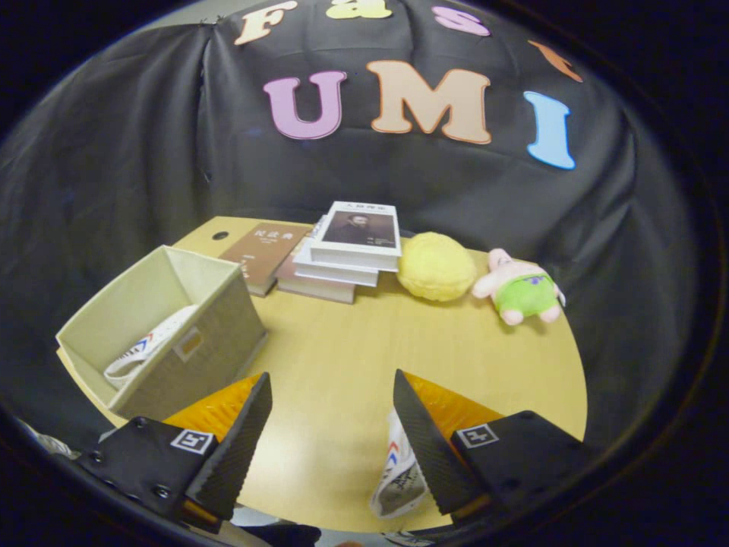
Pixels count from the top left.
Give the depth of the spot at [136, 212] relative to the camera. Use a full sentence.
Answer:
Relative to the camera, the spot at [136, 212] sits at a depth of 59.7 cm.
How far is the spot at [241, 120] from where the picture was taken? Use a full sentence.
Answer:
From where the picture was taken, the spot at [241, 120] is about 70.8 cm away.
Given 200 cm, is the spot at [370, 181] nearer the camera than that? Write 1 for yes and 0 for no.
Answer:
1
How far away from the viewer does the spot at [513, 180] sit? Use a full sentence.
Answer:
Relative to the camera, the spot at [513, 180] sits at a depth of 64.2 cm.
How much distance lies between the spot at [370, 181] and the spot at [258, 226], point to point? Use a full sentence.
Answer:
The distance from the spot at [370, 181] to the spot at [258, 226] is 41.1 cm.
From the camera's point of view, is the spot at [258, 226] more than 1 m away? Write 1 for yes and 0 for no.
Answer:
0
